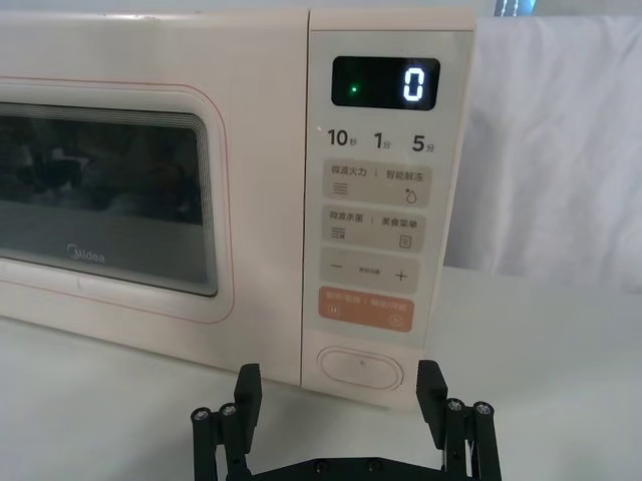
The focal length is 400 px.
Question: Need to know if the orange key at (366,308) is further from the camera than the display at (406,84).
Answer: Yes.

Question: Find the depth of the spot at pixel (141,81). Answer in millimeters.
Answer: 231 mm.

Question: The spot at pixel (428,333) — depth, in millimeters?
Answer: 240 mm.

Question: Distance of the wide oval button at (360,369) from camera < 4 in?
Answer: No.

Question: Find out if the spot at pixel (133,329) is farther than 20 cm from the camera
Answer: Yes.

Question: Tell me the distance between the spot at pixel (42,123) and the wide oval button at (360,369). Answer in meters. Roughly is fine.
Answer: 0.27 m.

